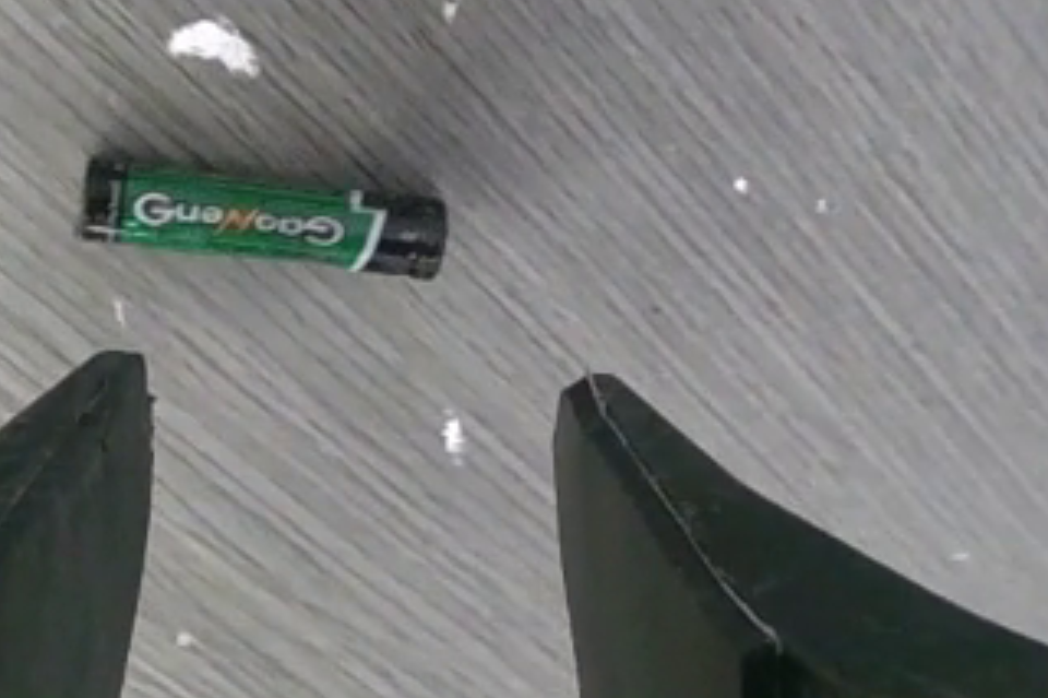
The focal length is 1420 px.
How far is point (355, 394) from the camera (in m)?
0.19
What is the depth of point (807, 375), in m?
0.20
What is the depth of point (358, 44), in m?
0.16
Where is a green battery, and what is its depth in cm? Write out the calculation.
Location: (152, 208)
Edges: (83, 197), (444, 240)
Apparent size = √((444 - 83)² + (240 - 197)²) = 364 px
True size ≈ 4.3 cm
Depth = focal length × true size / apparent size = 1420 × 4.3 / 364 = 16.8 cm
